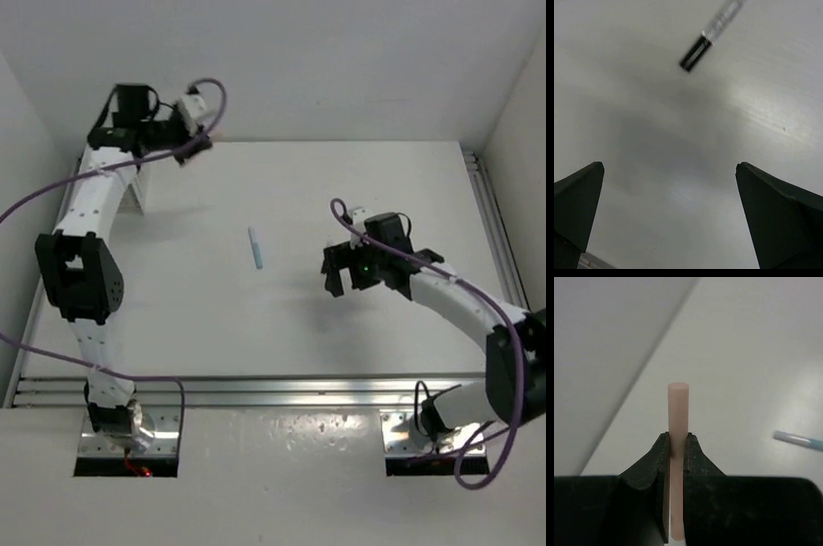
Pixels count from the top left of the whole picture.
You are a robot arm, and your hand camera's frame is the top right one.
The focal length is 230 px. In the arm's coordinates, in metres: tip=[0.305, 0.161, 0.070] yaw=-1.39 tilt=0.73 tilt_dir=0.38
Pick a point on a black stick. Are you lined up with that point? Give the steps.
Black stick: at (695, 52)
Where the gripper would land, going straight down: (684, 144)
Offset right in the picture ≈ 0.010 m
Offset up in the picture ≈ 0.091 m
Picture right, in the arm's axes = (cos(yaw), sin(yaw)) = (cos(-1.39), sin(-1.39)) = (0.180, -0.984)
Picture up, in the arm's axes = (-sin(yaw), cos(yaw)) = (0.984, 0.180)
Move = offset right * picture right + offset up * picture up = 0.010 * (0.180, -0.984) + 0.091 * (0.984, 0.180) = (0.091, 0.007) m
Target = tip + move = (0.305, 0.161) + (0.091, 0.007) = (0.396, 0.168) m
Distance to move = sqrt(0.091^2 + 0.007^2) = 0.091 m
Lined up (within 0.02 m)? 0.091 >= 0.02, so no
